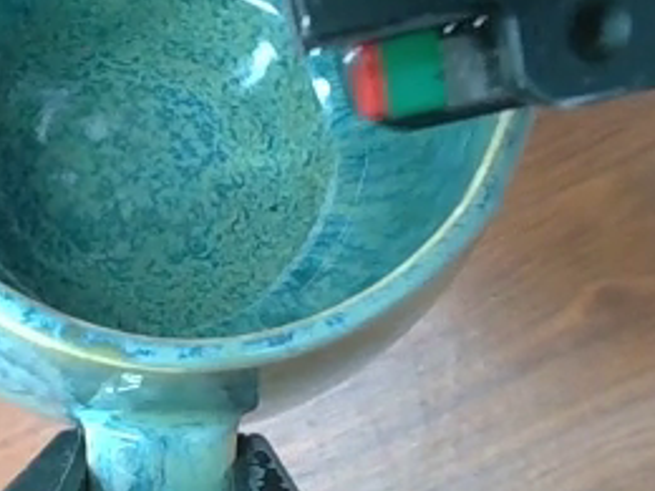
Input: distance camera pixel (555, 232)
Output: 0.272 m, roughly.
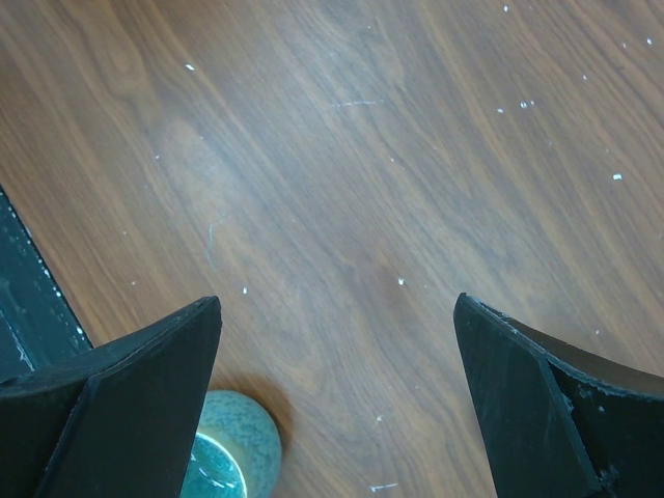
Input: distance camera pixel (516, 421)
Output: 0.097 m, roughly.
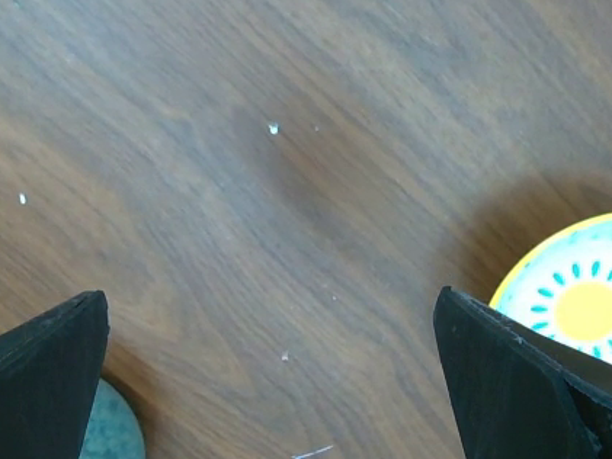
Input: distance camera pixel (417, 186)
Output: 0.284 m, roughly.
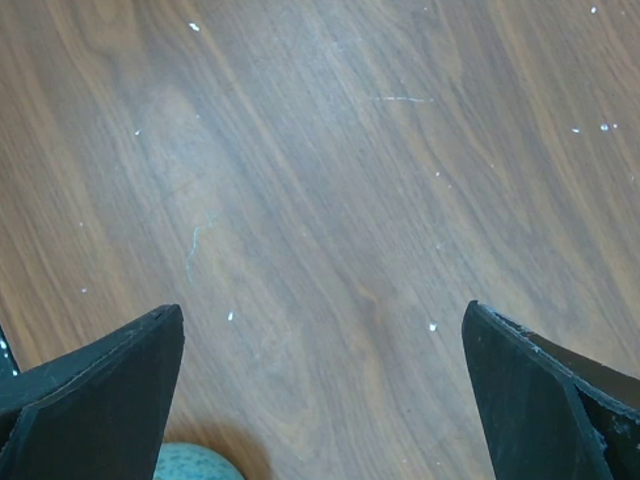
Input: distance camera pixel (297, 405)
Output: 0.354 m, roughly.
